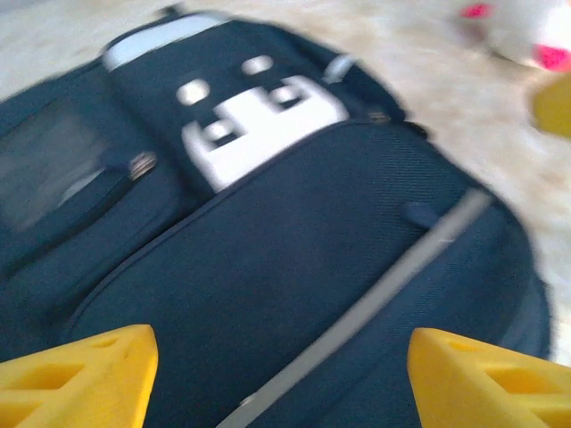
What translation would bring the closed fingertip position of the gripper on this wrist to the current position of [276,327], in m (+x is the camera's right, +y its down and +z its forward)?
(-0.002, 0.020, 0.077)

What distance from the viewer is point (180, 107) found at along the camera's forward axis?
0.841ft

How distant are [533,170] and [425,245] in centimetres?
24.8

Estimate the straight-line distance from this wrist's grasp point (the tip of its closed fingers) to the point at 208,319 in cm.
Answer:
9.0

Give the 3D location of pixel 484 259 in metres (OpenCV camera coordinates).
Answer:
(0.108, 0.022, 0.184)

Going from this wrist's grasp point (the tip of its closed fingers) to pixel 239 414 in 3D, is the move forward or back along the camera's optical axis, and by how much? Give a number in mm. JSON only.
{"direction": "forward", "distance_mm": 58}

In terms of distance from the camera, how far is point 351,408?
0.151 m

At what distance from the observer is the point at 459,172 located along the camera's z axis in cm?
21.7

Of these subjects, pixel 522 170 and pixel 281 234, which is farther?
pixel 522 170

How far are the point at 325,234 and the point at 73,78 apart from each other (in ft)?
0.820

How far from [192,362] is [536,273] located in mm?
185

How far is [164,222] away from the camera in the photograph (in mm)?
214

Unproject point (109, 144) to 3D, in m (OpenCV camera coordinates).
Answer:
(-0.123, -0.053, 0.252)

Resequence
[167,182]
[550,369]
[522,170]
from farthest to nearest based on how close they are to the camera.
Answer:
[522,170] → [167,182] → [550,369]

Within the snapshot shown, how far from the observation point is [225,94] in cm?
26.1

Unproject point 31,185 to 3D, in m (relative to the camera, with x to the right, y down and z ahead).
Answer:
(-0.171, -0.021, 0.240)

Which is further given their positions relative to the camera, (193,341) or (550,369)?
(193,341)

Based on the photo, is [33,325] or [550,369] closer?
[550,369]

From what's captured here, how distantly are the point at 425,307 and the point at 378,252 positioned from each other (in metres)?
0.036

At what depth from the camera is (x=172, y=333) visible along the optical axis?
0.566ft

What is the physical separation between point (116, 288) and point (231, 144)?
11.4cm

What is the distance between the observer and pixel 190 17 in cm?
31.6

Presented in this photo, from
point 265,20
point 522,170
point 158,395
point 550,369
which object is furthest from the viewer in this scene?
point 265,20

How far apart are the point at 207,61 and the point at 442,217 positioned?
0.213 meters

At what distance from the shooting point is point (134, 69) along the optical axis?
28.2 cm

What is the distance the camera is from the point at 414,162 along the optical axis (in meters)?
0.224

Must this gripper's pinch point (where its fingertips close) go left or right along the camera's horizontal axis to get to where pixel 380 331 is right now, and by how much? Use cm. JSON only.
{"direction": "right", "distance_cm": 4.7}
